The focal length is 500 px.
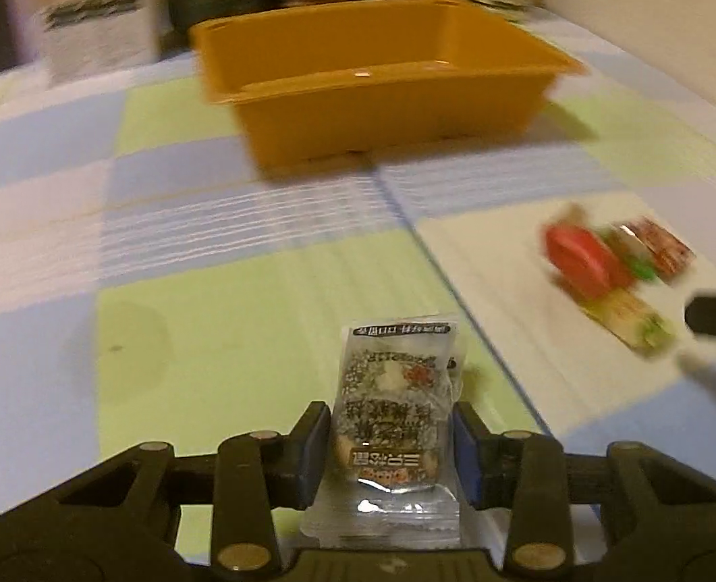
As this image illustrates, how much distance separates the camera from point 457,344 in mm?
163

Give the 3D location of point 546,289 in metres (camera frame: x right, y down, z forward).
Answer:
(0.098, -0.001, 0.251)

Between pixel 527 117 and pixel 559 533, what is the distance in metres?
0.358

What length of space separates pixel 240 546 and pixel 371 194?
268 mm

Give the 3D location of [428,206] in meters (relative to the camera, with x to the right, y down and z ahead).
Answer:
(0.043, -0.051, 0.303)

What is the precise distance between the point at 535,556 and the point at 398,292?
0.195 m

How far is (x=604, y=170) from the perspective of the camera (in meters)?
0.342

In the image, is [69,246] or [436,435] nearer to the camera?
[436,435]

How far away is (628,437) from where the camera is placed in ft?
0.614

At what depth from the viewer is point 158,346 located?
220mm

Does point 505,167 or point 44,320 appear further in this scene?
point 505,167

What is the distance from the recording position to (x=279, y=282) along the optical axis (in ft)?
0.832

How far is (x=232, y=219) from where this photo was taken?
291 mm

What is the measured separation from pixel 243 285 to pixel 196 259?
0.116 feet

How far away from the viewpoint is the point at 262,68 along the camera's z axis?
433 millimetres

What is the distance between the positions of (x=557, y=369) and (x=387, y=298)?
0.291 feet

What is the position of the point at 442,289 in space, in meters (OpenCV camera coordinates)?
(0.042, -0.001, 0.254)

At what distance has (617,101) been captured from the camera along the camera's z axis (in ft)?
1.456

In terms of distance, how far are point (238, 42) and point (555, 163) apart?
11.63 inches

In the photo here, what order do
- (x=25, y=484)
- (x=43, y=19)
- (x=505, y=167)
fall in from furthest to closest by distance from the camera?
1. (x=43, y=19)
2. (x=505, y=167)
3. (x=25, y=484)

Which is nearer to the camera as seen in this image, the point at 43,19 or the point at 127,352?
the point at 127,352

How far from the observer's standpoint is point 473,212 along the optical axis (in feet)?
0.984

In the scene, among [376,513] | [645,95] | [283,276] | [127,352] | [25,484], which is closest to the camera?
[376,513]
